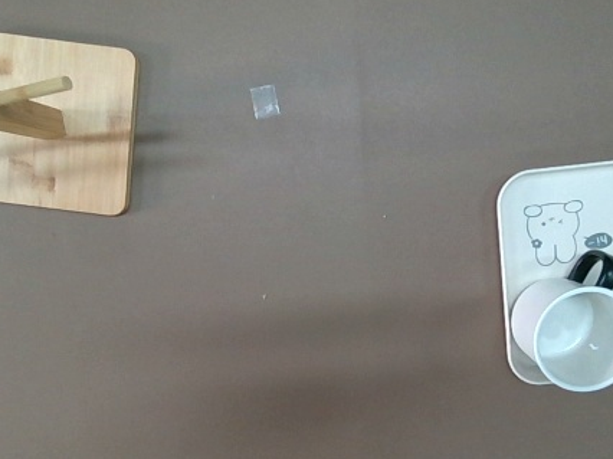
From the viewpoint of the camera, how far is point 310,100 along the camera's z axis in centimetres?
55.5

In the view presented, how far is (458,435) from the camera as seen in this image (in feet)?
1.864

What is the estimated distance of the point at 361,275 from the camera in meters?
0.563

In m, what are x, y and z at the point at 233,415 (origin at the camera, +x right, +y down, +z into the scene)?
(-0.076, 0.195, 0.575)

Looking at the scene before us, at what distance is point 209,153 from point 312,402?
0.902 ft

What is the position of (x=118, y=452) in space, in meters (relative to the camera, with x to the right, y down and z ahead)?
(-0.200, 0.238, 0.581)

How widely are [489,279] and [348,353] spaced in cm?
16.2

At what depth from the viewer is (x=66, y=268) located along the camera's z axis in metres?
0.573

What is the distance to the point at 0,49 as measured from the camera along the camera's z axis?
1.822 ft

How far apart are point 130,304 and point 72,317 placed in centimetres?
6.2

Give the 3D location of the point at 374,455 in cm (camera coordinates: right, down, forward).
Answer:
(7.3, 24.0, 57.2)

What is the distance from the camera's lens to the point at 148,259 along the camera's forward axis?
0.569 metres

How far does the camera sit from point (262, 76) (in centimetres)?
55.6

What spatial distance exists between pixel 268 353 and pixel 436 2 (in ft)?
1.255

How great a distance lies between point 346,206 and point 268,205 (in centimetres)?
7.7

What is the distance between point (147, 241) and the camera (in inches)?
22.37

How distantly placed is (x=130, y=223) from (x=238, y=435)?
24.6 cm

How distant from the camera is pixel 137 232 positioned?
56.8cm
